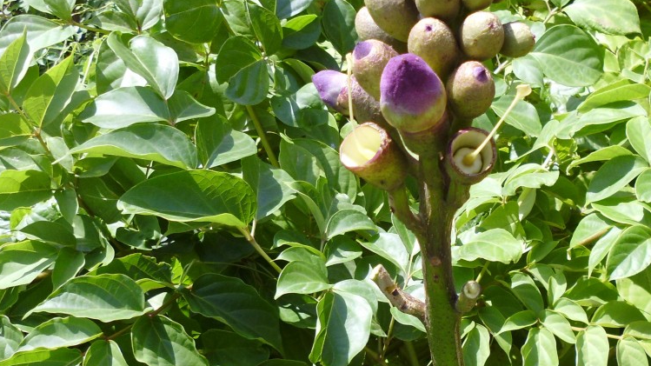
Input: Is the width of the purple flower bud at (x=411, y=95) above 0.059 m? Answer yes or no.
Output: no
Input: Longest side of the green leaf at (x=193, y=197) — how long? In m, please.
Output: Taking its longest dimension, the green leaf at (x=193, y=197) measures about 0.092 m.
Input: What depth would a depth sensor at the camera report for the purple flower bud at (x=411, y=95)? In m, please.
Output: The purple flower bud at (x=411, y=95) lies at roughly 0.592 m from the camera.
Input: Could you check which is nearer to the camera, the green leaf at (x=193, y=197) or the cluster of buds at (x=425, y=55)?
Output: Of the cluster of buds at (x=425, y=55) and the green leaf at (x=193, y=197), the one nearer the lens is the cluster of buds.
